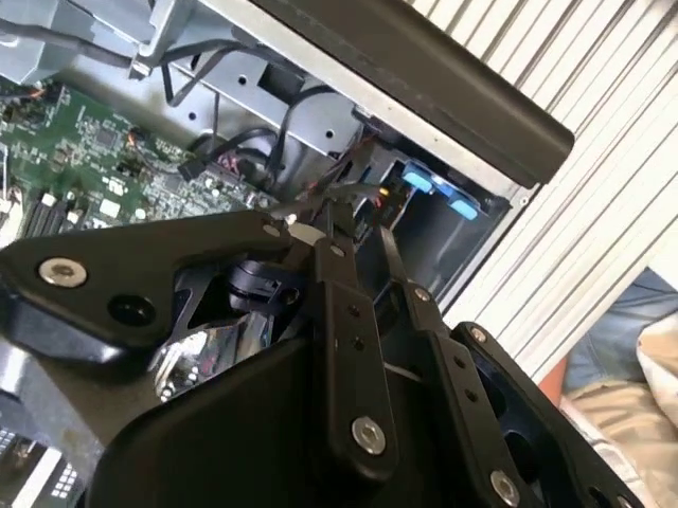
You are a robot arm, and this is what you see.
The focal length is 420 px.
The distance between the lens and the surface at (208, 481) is 5 cm.
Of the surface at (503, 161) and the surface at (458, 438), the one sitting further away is the surface at (503, 161).
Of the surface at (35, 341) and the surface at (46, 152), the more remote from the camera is the surface at (46, 152).
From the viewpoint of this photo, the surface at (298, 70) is 24 cm away.
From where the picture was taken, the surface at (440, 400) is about 8 cm away.
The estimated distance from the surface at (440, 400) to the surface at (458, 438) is 1 cm.
